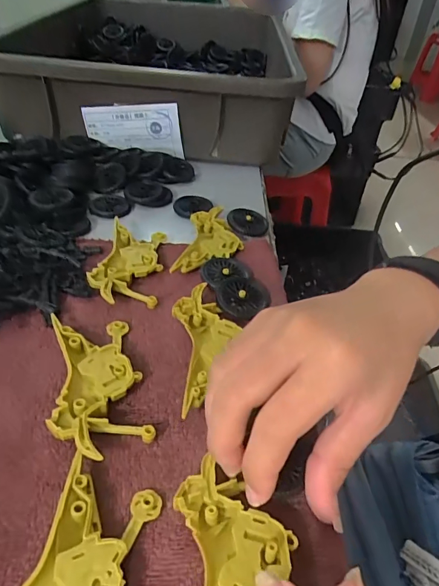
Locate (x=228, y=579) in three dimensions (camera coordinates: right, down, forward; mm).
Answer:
(4, 114, 167)

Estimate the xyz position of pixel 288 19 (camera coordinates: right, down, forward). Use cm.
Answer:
(15.5, -61.6, 94.0)

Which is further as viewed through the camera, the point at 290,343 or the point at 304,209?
the point at 304,209

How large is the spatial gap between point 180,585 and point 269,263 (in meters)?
0.232

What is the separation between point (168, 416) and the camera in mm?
236

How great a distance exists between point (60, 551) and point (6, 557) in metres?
0.027

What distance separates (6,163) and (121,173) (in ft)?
0.352

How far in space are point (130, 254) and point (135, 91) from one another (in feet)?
0.693

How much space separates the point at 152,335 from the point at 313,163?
109.0 cm

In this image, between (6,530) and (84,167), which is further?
(84,167)

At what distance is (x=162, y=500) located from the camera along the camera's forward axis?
0.200 meters

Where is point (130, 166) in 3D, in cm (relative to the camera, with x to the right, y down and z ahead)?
(-9.4, -13.4, 44.5)

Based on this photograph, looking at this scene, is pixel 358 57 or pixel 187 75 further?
pixel 358 57

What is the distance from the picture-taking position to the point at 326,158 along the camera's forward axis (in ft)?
4.038

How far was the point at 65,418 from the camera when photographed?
8.70 inches

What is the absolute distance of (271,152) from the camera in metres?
0.509

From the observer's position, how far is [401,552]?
1.019 ft

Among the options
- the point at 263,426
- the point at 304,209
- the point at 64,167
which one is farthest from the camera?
the point at 304,209

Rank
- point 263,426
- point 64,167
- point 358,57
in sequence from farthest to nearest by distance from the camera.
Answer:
point 358,57, point 64,167, point 263,426

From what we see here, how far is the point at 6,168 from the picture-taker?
39.1 centimetres

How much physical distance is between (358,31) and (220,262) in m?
0.963

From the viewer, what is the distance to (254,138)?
480 mm

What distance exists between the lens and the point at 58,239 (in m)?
0.342
